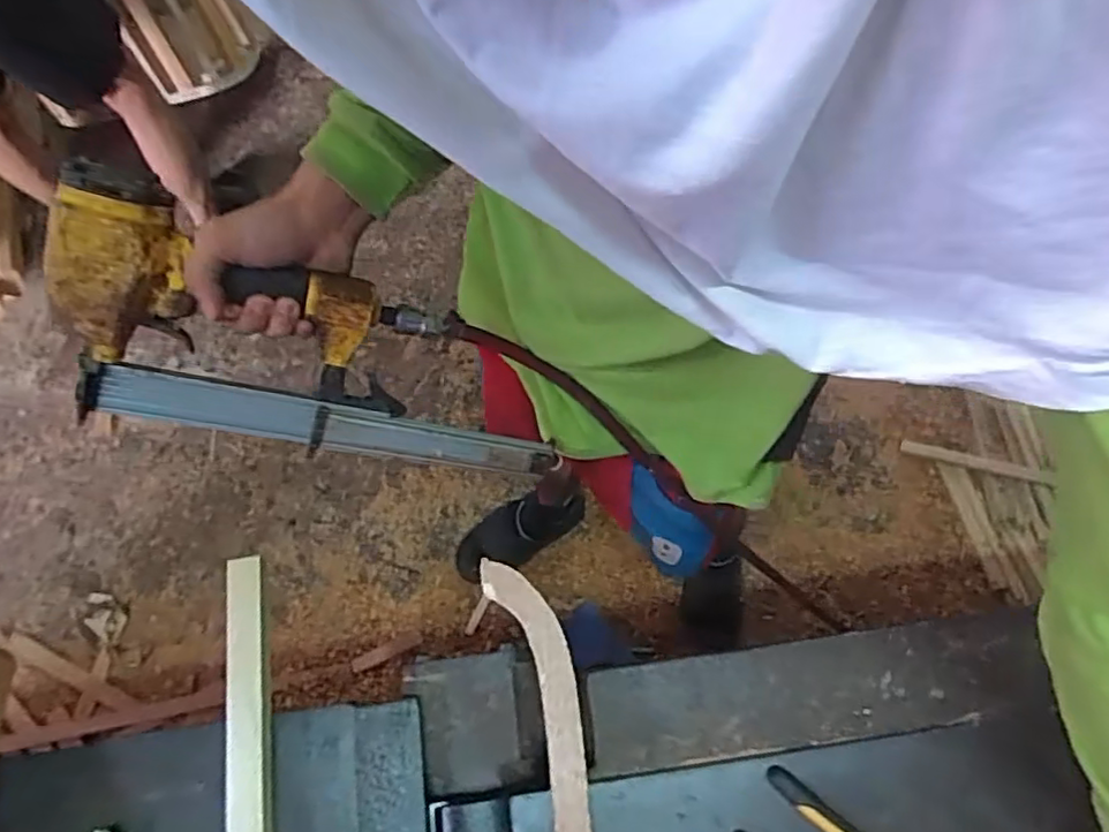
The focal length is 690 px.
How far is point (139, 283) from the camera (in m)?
0.494
